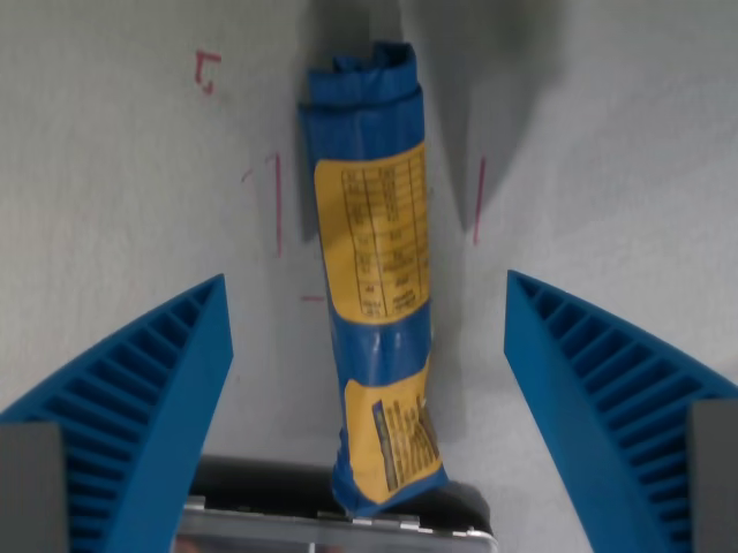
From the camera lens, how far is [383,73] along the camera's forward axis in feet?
0.562

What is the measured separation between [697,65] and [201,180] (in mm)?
153

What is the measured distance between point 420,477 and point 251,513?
6.6 centimetres

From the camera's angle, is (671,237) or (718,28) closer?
(718,28)

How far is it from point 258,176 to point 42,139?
0.212 ft

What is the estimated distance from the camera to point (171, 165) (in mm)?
215

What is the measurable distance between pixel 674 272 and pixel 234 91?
155 millimetres

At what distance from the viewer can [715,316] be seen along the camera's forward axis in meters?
0.245

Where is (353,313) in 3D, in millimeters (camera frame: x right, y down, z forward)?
(-6, 9, 203)

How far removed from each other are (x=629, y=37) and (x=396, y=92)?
79 mm

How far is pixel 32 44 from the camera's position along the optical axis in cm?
19.9

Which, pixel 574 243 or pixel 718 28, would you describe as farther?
pixel 574 243

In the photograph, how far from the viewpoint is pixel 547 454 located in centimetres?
26.7

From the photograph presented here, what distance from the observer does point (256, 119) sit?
0.689 ft

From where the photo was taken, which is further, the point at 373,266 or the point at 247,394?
the point at 247,394

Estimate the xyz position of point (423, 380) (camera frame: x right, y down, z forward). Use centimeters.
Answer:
(1.6, 3.1, 22.0)

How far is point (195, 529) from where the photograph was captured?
25.5 centimetres

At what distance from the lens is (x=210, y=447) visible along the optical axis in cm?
26.0

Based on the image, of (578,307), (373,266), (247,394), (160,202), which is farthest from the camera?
(247,394)

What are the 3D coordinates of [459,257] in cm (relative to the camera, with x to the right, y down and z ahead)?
(2.9, -0.9, 23.2)

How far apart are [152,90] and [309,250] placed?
0.067m

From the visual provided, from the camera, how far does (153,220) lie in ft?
0.730

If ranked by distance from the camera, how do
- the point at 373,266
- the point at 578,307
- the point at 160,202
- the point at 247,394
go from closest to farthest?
the point at 578,307
the point at 373,266
the point at 160,202
the point at 247,394
